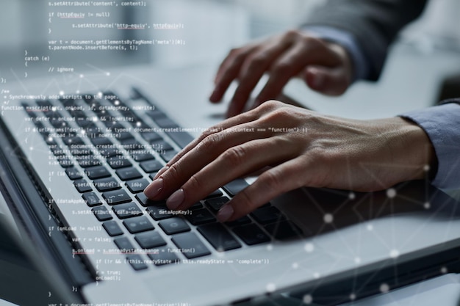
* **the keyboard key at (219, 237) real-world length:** 2.7 centimetres
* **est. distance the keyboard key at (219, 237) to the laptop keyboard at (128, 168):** 9.9 centimetres
